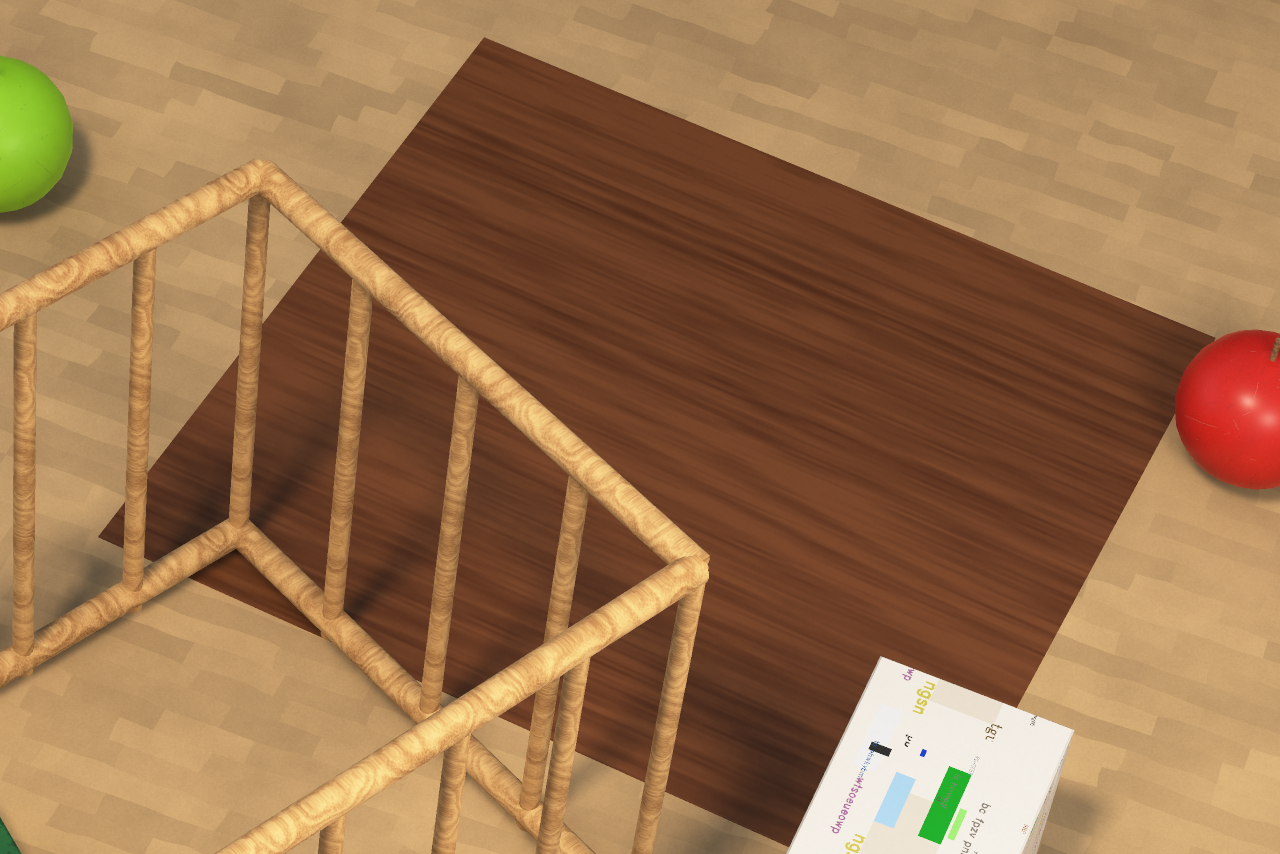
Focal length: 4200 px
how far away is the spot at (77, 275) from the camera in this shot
1.32 m

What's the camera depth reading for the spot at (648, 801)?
1.35 m

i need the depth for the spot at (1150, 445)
1.58 m

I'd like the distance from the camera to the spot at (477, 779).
1.43 m

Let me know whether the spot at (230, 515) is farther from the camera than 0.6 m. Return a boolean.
True

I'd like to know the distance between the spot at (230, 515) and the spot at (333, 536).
0.07 m

